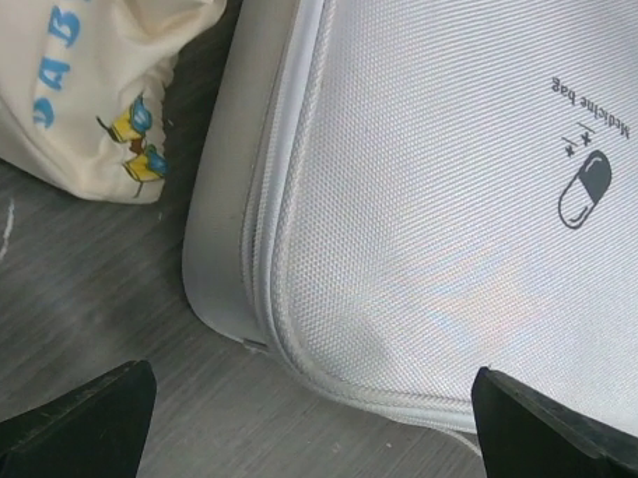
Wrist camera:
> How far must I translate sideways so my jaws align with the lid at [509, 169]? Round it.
0.07 meters to the right
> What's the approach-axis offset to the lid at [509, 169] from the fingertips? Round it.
0.09 meters
